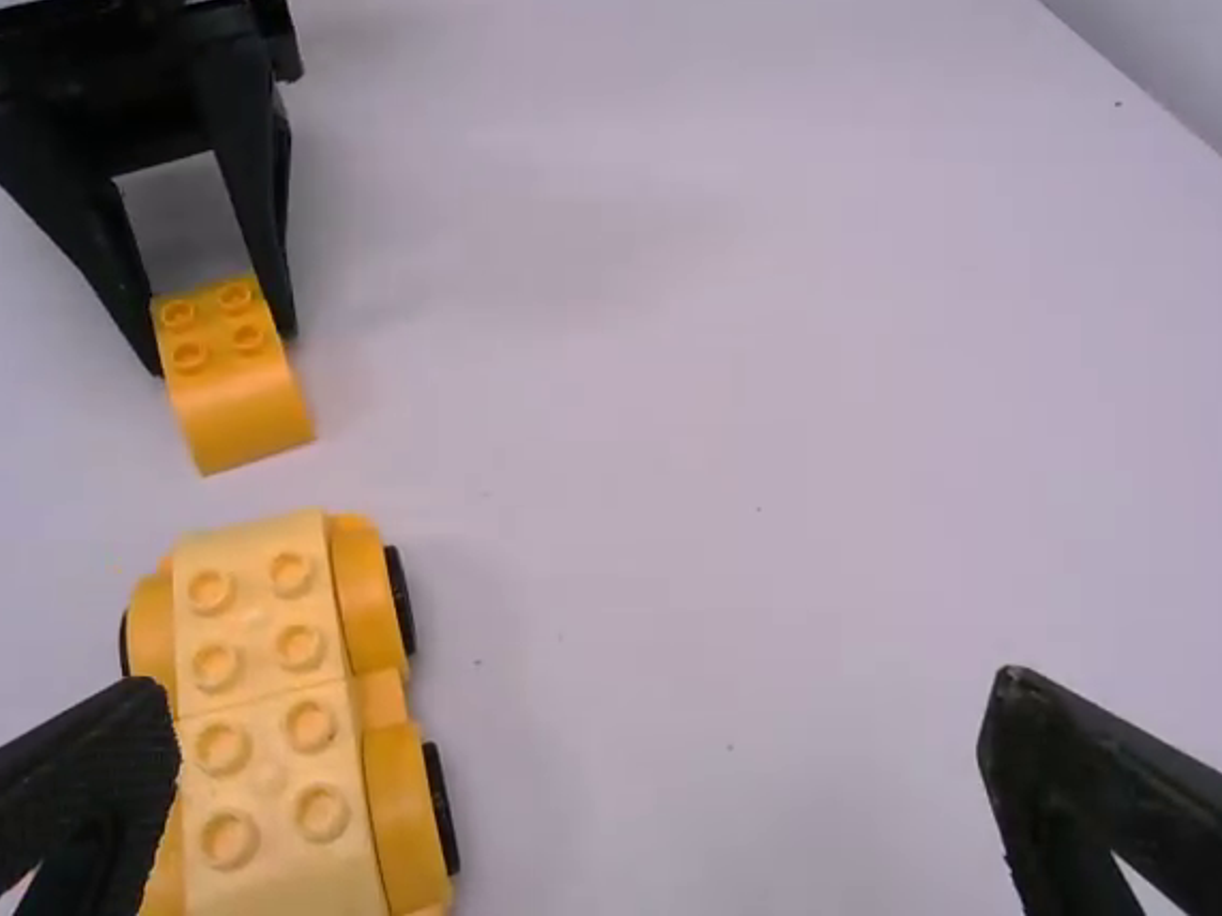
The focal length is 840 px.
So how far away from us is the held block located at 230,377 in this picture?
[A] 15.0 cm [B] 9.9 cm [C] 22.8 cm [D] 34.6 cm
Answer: [C]
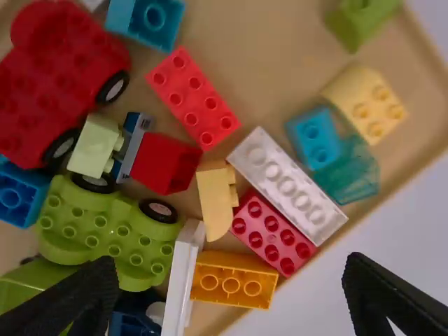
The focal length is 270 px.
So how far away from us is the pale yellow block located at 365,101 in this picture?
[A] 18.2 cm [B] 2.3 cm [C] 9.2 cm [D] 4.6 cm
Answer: [A]
